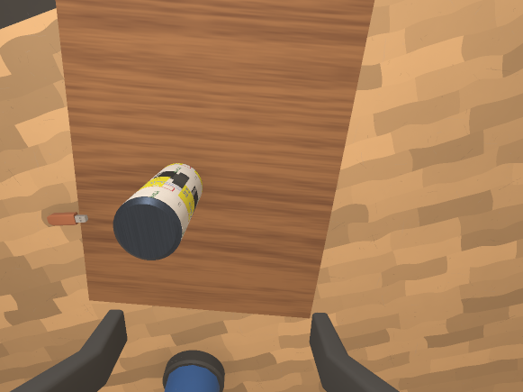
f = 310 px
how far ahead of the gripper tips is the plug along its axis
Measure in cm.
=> Approx. 21.2 cm
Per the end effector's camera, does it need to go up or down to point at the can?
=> Up
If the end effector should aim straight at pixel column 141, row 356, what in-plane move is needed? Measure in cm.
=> 13.3 cm to the left, then 24.6 cm down
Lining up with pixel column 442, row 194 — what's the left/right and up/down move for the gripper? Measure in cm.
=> 24.4 cm to the right, then 0.7 cm up
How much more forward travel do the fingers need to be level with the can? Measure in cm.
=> Approx. 8.6 cm
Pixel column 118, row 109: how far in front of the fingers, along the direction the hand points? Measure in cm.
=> Approx. 22.0 cm
